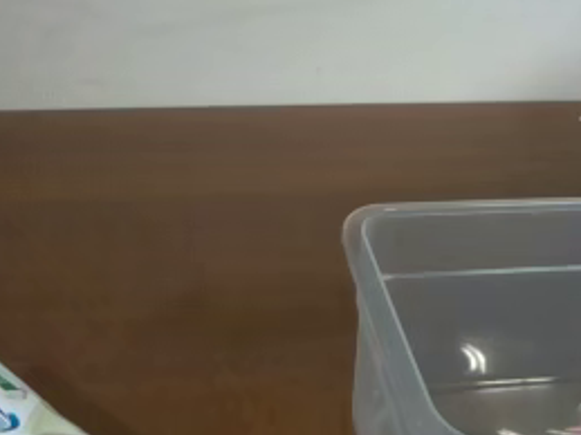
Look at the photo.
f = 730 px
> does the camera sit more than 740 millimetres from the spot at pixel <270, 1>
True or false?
False.
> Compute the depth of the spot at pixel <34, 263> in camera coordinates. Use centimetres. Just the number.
41.8
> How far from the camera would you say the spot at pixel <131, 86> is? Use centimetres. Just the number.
59.9
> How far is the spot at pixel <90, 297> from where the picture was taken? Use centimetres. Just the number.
39.5
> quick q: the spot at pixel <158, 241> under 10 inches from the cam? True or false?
False.
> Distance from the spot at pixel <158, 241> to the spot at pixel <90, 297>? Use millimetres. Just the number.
63
